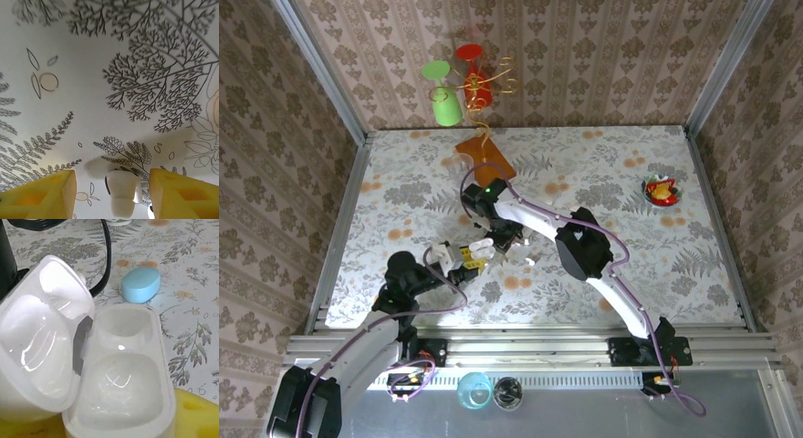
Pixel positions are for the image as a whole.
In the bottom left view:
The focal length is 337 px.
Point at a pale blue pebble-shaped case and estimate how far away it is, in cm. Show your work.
Pixel: (139, 286)
Edges: (121, 285), (158, 285)
Apparent size = 158 − 121 = 37 px
Actual size ≈ 4.7 cm
Distance = focal length × actual size / apparent size = 337 × 4.7 / 37 = 42.8 cm
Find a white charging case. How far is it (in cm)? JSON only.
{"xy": [121, 379], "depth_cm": 6.5}
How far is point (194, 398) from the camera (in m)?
0.080
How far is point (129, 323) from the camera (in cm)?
9.2
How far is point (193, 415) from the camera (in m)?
0.072
